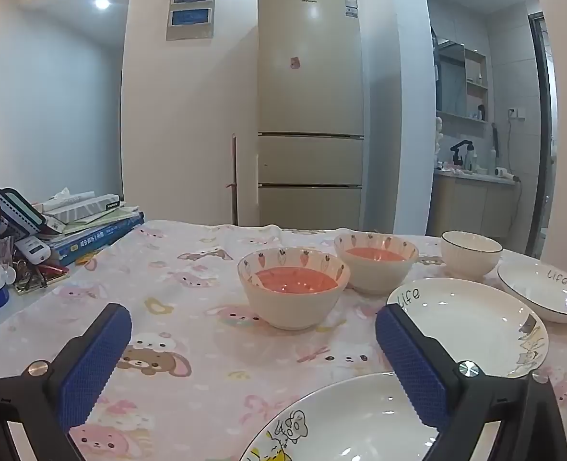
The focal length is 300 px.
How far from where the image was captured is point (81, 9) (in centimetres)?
180.2

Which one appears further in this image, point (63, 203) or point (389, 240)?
point (63, 203)

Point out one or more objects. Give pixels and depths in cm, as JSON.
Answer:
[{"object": "white bowl", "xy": [471, 253], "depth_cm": 38.0}]

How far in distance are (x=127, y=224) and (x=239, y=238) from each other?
250 mm

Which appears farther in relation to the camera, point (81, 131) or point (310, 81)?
point (81, 131)

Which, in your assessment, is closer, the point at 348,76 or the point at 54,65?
the point at 348,76

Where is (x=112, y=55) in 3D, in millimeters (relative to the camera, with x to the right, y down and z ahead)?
(-2307, -2429, 3035)

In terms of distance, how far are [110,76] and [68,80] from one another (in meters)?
0.94

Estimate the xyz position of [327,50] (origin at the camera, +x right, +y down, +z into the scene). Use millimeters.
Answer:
(233, -865, 1231)

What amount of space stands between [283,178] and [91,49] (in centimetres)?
330.1

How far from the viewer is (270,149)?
1.35 metres

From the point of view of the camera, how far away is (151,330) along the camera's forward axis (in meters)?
0.28

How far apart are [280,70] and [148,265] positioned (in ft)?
3.84

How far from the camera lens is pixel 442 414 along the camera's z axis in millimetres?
59

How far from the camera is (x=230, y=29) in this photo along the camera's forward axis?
1.57m

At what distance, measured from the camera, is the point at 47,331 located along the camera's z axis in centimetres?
23.0

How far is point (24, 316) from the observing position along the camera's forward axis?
0.779ft

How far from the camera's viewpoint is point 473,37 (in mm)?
1694
